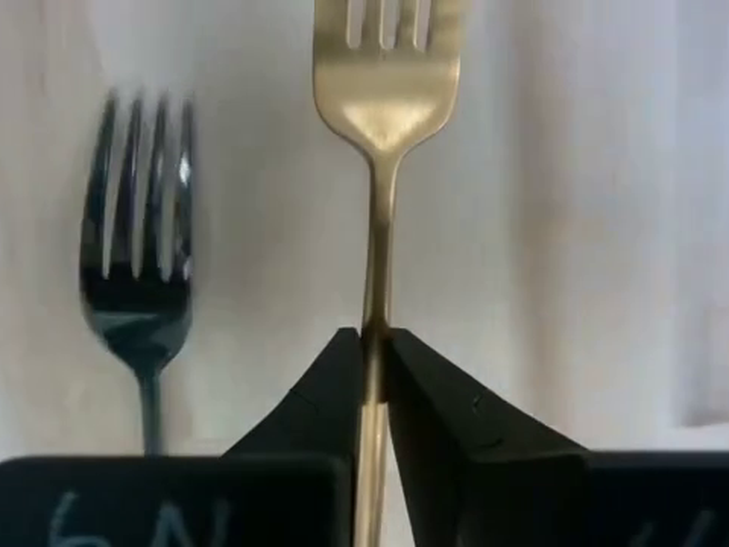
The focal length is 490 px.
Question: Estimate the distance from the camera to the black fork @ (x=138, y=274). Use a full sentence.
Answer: In this image, the depth of the black fork @ (x=138, y=274) is roughly 10.5 centimeters.

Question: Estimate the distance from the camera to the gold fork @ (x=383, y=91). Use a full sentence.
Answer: The z-distance from the camera to the gold fork @ (x=383, y=91) is 8.9 centimeters.

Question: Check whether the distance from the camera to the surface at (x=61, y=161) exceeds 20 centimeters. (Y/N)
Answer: N

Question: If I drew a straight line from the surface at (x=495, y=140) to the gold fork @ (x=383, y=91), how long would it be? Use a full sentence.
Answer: Taking depth into account, the surface at (x=495, y=140) and the gold fork @ (x=383, y=91) are 4.0 centimeters apart.

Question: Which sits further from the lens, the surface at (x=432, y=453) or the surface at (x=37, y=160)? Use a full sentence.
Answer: Between the surface at (x=37, y=160) and the surface at (x=432, y=453), the more distant from the lens is the surface at (x=37, y=160).

